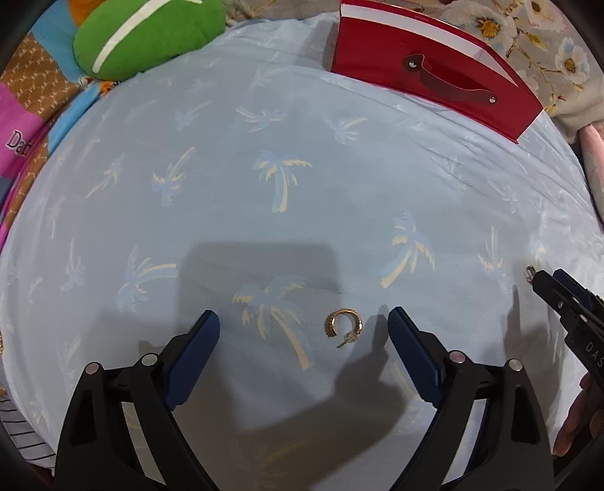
please estimate depth for the light blue palm-print sheet seen at (279, 181)
Spell it out.
Answer: sixteen centimetres
How far back from the lens is the spot at pixel (113, 234)? Spell it out.
Answer: thirteen centimetres
How far do you reckon the light blue palm-print sheet seen at (279, 181) is from the spot at pixel (113, 234)? Spell it out.
Answer: fourteen centimetres
What's the depth of the spot at pixel (301, 53) in this frame? Spell it out.
Answer: twenty-seven centimetres
